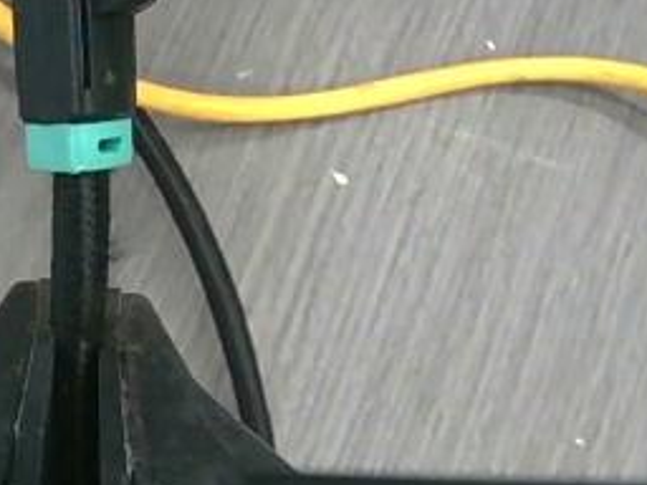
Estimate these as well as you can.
[request] Which one is closer up, the spot at pixel (21, 455) or the spot at pixel (102, 157)?
[reply] the spot at pixel (21, 455)
[request] What is the depth separation between the spot at pixel (59, 461) and the spot at pixel (248, 377), the farther of the two?
[reply] ~5.5 inches
[request] Where along the depth axis is the spot at pixel (481, 11), counting from the camera?
[reply] ~10.8 inches
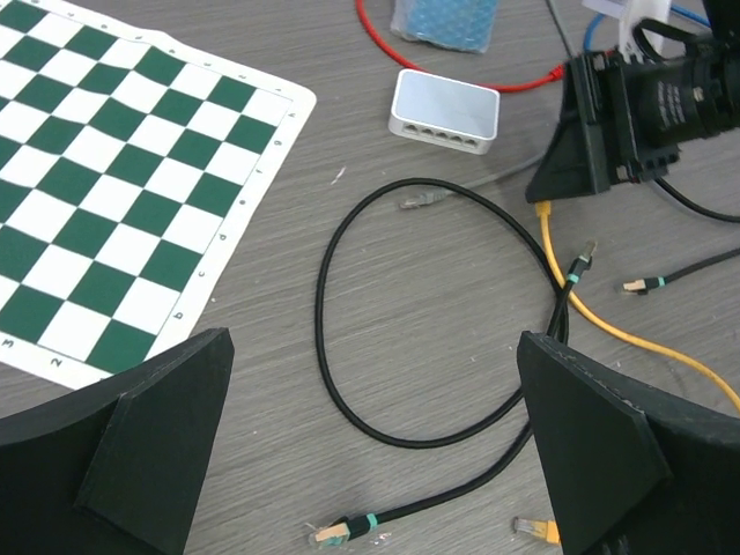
[request] Which one is closer up, the spot at pixel (290, 433) or the spot at pixel (258, 175)?
[reply] the spot at pixel (290, 433)
[request] Where along the depth axis is the spot at pixel (237, 90), counting from the camera?
[reply] ~19.0 inches
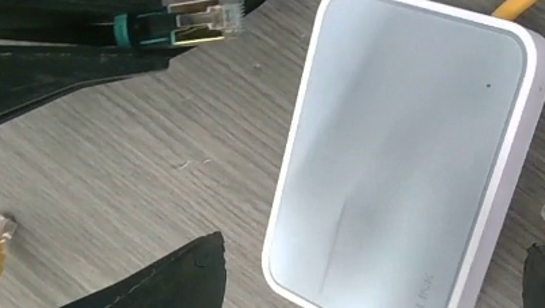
[request] Which one is closer up, the spot at pixel (102, 109) or the spot at pixel (458, 141)?
[reply] the spot at pixel (458, 141)
[request] Where along the depth axis is the spot at pixel (540, 49), counting from the camera?
[reply] ~5.8 inches
